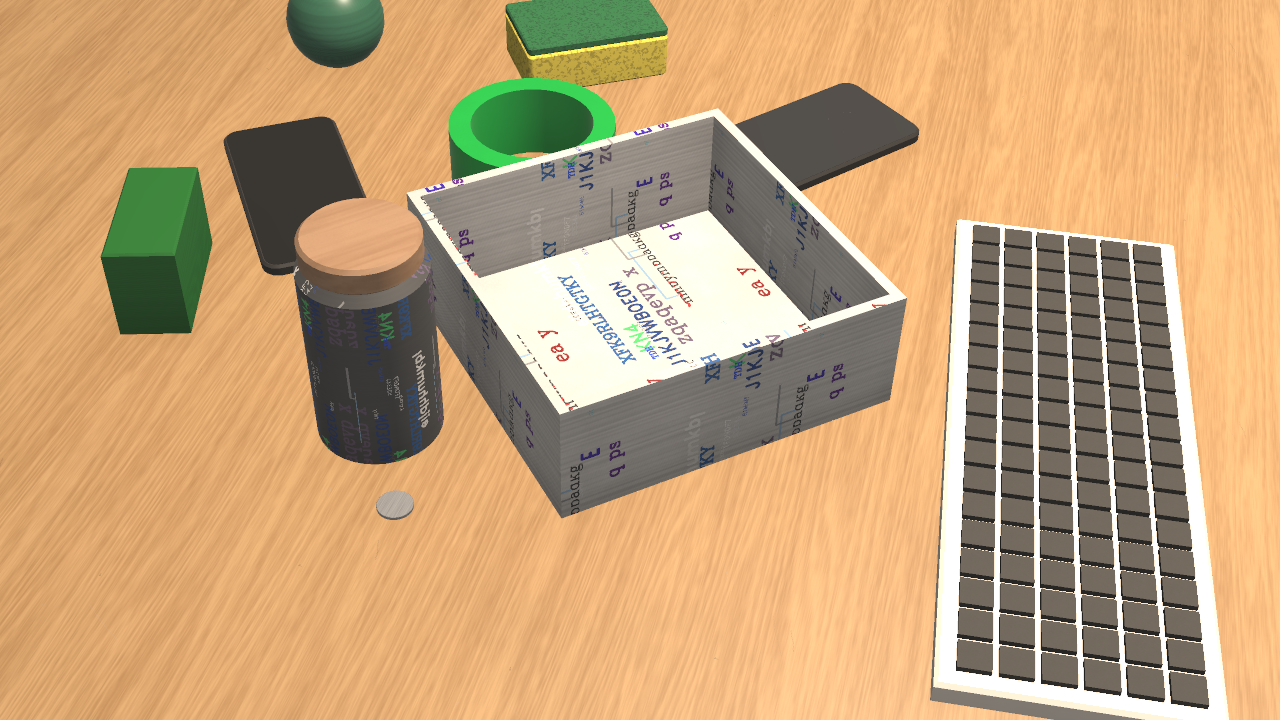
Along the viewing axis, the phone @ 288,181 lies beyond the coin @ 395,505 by 197 millimeters.
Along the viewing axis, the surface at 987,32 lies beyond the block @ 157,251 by 308 millimeters.
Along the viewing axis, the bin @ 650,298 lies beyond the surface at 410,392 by 133 millimeters.
